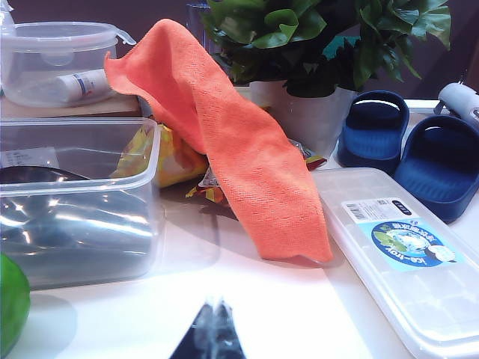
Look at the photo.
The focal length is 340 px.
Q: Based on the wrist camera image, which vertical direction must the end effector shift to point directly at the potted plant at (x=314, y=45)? Up.
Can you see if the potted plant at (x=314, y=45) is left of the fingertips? No.
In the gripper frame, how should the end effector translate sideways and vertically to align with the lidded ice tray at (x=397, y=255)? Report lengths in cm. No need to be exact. 14cm right, 13cm down.
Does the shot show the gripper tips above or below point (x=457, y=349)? Above.
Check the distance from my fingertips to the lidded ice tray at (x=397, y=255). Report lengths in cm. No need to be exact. 24cm.
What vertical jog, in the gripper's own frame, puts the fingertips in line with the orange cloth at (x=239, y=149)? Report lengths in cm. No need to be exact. 7cm down.
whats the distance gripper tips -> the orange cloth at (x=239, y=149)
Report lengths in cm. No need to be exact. 25cm.
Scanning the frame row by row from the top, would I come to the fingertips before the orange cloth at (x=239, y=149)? No.
